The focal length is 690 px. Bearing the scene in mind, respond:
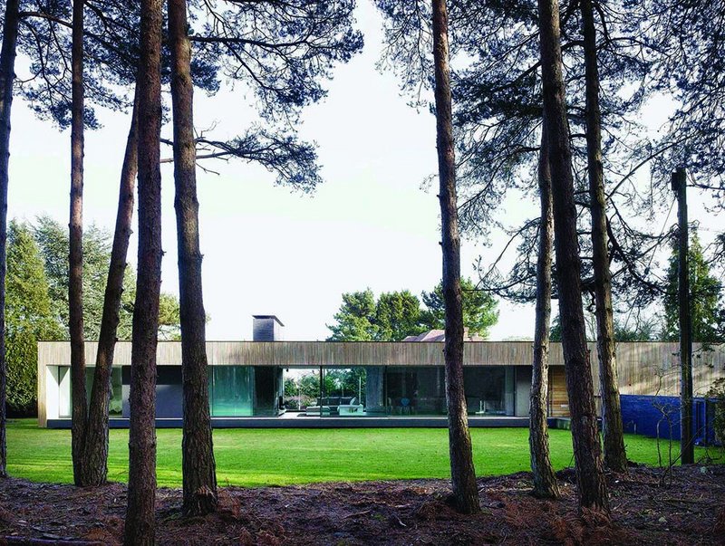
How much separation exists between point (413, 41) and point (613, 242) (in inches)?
160

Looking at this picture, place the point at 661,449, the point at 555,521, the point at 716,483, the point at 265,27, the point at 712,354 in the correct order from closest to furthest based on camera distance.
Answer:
the point at 555,521, the point at 716,483, the point at 265,27, the point at 661,449, the point at 712,354

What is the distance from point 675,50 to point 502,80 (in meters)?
2.44

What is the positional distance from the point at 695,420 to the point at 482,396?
6.91 meters

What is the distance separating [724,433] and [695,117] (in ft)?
14.8

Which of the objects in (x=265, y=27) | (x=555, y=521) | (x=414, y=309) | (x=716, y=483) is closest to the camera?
(x=555, y=521)

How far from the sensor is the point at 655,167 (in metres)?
11.0

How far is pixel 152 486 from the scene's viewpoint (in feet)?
16.1

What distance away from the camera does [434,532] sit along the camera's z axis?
5898 millimetres

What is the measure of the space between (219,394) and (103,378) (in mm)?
13415

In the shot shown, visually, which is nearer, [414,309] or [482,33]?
[482,33]

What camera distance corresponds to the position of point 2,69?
9711 millimetres

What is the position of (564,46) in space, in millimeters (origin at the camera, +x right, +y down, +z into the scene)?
(2836, -3187, 9664)

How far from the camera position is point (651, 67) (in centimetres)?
1023

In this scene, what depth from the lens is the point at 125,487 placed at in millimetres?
8594

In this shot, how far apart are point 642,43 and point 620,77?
0.83 metres

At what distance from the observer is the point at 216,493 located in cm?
649

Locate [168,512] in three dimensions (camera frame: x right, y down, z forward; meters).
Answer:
(-1.85, 2.28, 6.55)

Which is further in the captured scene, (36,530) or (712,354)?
(712,354)

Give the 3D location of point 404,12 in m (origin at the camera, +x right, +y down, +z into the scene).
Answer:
(0.54, -3.34, 8.79)

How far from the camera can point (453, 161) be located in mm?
6953

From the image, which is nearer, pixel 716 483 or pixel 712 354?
pixel 716 483

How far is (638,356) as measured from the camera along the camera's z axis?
71.7ft
